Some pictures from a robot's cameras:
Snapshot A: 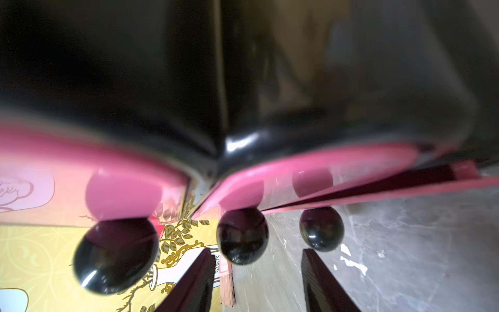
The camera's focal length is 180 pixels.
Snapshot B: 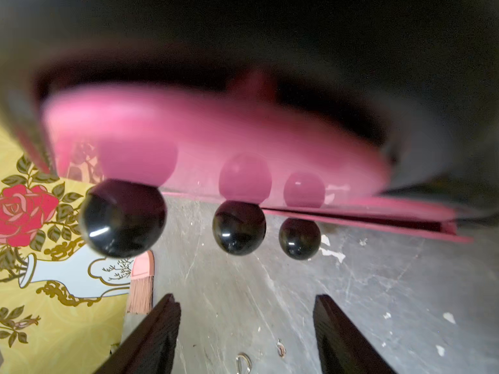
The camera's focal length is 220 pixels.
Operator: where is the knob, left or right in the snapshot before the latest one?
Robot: left
